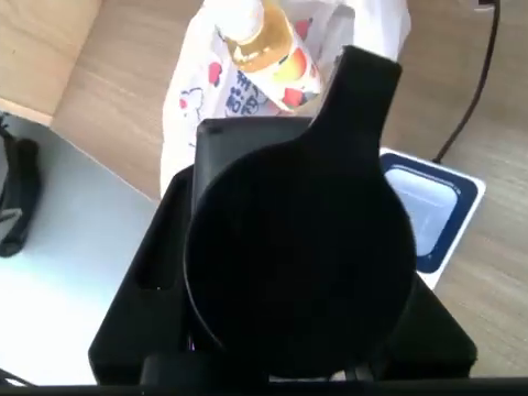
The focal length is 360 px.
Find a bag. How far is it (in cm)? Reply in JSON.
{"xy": [212, 92], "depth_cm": 42.4}
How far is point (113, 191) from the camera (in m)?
1.57
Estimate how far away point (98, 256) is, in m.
1.60
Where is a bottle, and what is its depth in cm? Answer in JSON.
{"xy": [268, 51], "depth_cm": 33.7}
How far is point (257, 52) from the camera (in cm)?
33.6
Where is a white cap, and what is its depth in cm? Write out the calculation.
Position in the image: (237, 25)
Opposite edges: (213, 20), (263, 20)
Size in pixels = 263 - 213 = 50 px
Real size: about 4.4 cm
Distance = focal length * real size / size in pixels = 360 * 4.4 / 50 = 31.7 cm
